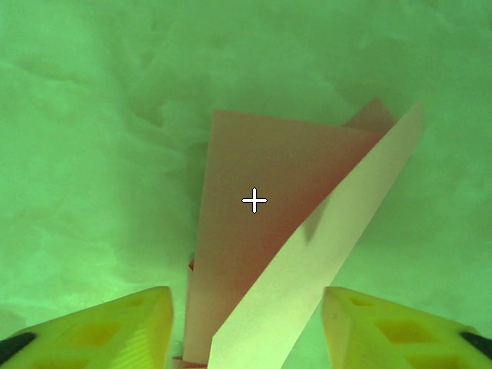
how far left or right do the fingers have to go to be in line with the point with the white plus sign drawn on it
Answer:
right: 0.1 inches
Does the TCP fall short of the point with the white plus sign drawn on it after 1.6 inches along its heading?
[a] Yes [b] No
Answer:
b
